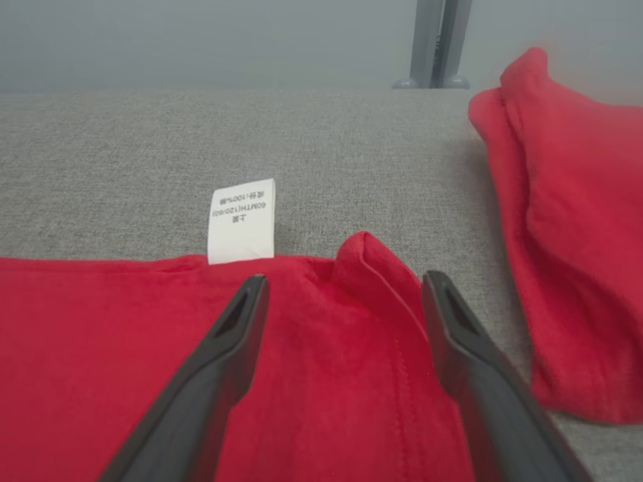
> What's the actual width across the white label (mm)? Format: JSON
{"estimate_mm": 25}
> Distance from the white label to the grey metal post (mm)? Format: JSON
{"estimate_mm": 502}
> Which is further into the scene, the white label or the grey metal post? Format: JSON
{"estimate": "grey metal post"}
